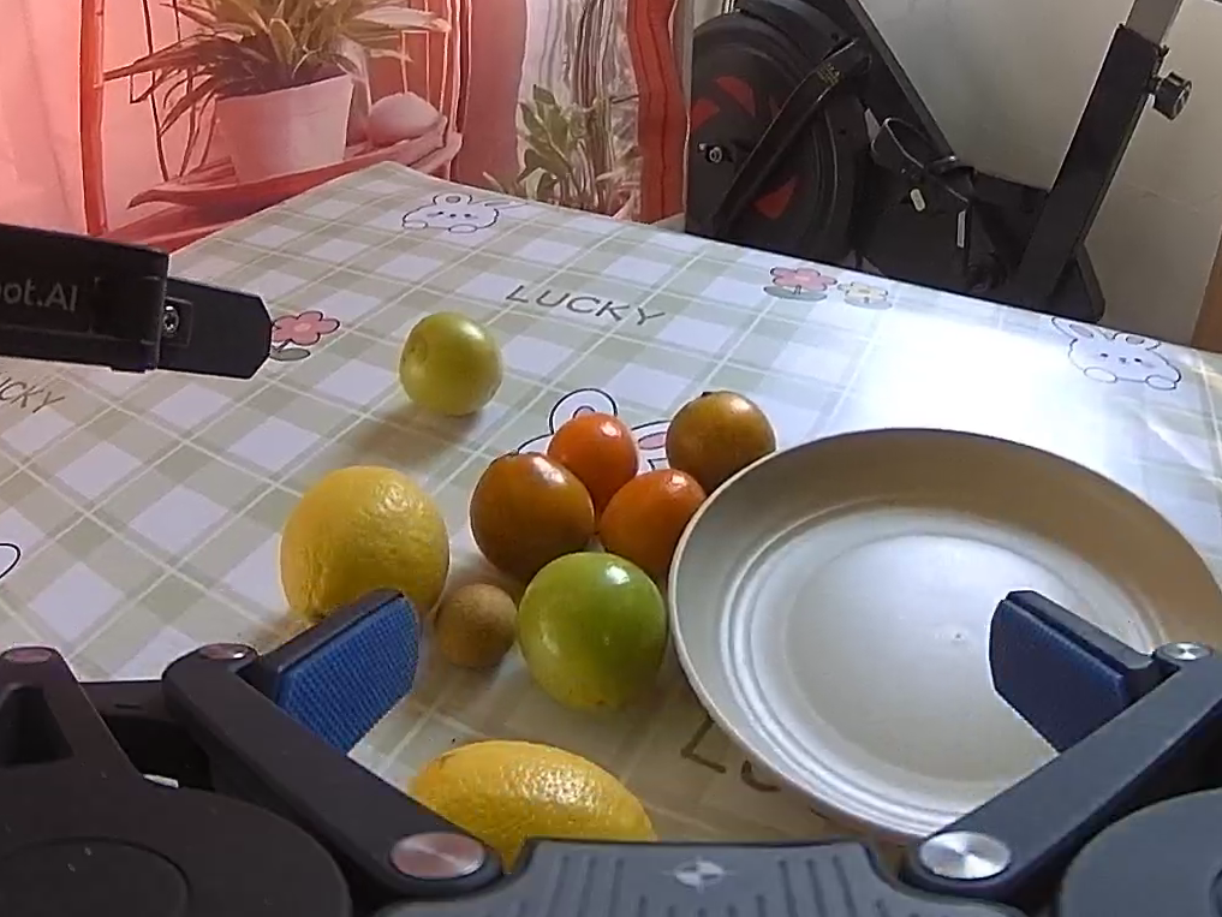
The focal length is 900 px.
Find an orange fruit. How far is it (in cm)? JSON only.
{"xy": [528, 508], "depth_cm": 29.4}
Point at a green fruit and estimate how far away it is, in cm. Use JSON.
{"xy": [588, 612], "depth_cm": 25.0}
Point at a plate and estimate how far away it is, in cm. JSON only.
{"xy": [841, 579], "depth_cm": 30.8}
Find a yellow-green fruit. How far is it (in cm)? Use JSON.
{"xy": [361, 530], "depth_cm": 25.4}
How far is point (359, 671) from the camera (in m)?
0.107
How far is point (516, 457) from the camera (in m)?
0.303
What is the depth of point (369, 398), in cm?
40.9
